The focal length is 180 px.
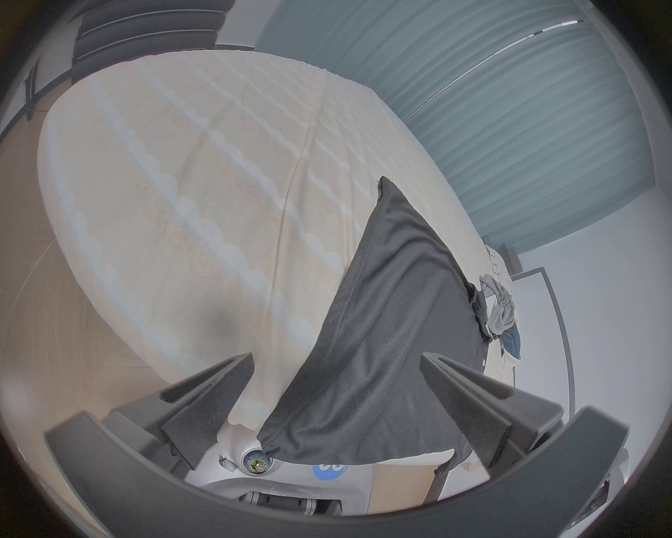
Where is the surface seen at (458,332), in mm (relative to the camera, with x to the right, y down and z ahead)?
(261, 136, 327)

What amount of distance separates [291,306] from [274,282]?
0.94 inches

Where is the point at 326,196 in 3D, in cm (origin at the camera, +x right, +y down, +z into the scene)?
(-1.2, -8.8, 21.2)

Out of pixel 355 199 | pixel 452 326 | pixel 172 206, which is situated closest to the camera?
pixel 172 206

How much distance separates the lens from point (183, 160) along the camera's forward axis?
114 millimetres

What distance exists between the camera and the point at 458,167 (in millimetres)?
1192

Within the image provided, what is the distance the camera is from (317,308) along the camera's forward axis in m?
0.16

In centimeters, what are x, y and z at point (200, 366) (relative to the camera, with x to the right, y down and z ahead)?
(-8.9, 6.4, 9.3)

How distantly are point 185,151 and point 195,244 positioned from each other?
9.7 cm

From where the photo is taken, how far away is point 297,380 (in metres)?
0.13

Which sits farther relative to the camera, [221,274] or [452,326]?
[452,326]

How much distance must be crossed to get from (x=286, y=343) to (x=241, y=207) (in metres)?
0.12

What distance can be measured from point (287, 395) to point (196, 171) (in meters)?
0.20

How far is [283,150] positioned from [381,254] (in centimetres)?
17.9

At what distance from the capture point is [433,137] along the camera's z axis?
1127 millimetres

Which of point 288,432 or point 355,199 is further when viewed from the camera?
point 355,199

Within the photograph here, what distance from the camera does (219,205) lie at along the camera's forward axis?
0.424ft

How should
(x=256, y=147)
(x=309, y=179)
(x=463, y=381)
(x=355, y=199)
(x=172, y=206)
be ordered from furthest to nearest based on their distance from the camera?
(x=355, y=199) > (x=309, y=179) > (x=256, y=147) > (x=172, y=206) > (x=463, y=381)

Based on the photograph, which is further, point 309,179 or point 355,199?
point 355,199

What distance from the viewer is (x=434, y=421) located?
200mm

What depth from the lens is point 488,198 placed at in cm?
122.7

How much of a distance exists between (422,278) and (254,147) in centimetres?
30.3

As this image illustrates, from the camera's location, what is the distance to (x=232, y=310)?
0.377 feet
